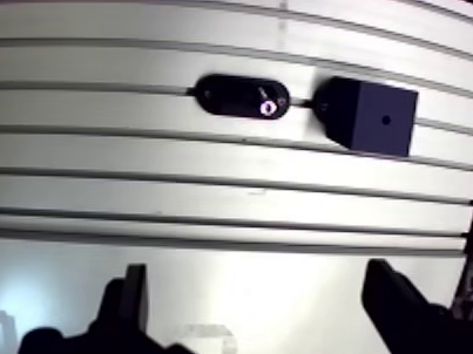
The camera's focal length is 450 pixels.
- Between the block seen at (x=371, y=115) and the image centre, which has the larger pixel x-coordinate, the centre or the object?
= the object
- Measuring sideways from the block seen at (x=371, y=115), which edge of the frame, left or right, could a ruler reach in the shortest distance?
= right
